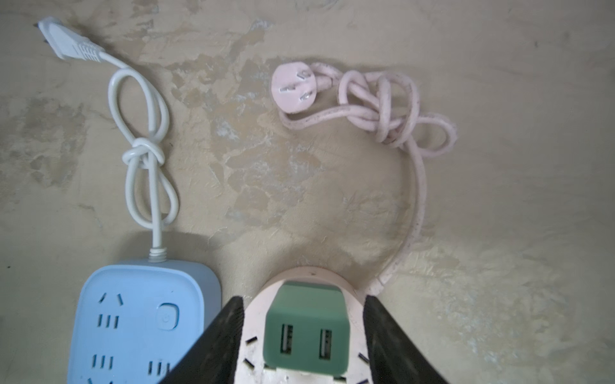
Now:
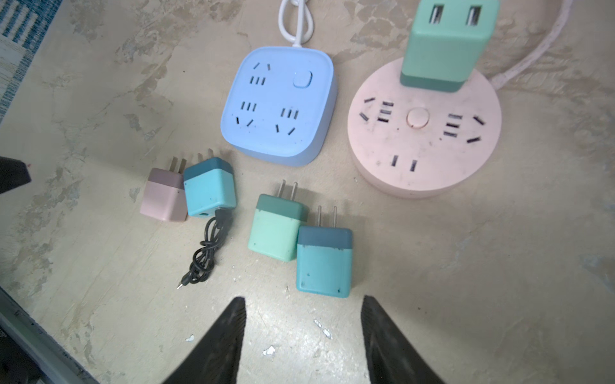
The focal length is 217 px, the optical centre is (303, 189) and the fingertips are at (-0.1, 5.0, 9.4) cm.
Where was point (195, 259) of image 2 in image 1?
out of view
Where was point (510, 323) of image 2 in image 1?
out of view
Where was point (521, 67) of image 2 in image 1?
[394, 270]
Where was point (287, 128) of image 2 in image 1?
out of view
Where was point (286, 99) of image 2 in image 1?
[151, 348]
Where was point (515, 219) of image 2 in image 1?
out of view
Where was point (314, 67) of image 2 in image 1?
[178, 297]
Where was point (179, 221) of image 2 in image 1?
out of view
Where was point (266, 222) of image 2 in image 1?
out of view
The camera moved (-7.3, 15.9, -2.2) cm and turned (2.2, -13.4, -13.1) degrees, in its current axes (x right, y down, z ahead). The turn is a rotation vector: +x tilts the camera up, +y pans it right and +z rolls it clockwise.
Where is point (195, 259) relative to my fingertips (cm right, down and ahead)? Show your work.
Same point in image 1: out of view, so can't triangulate
Estimated depth ≈ 19.7 cm
Right of the camera ≈ -9.9 cm
Down from the camera ≈ 6.0 cm
Offset = (right, down, depth) − fingertips = (-9.9, 6.0, 19.7) − (-0.1, 5.0, 9.4) = (-9.8, 1.0, 10.3) cm
Is that point where the fingertips would close? no
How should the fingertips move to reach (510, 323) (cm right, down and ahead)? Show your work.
Same point in image 1: out of view, so can't triangulate
Estimated depth ≈ 14.3 cm
Right of the camera ≈ 13.7 cm
Down from the camera ≈ 8.3 cm
Offset = (right, down, depth) − fingertips = (13.7, 8.3, 14.3) − (-0.1, 5.0, 9.4) = (13.8, 3.3, 4.9) cm
Is that point where the fingertips would close? no
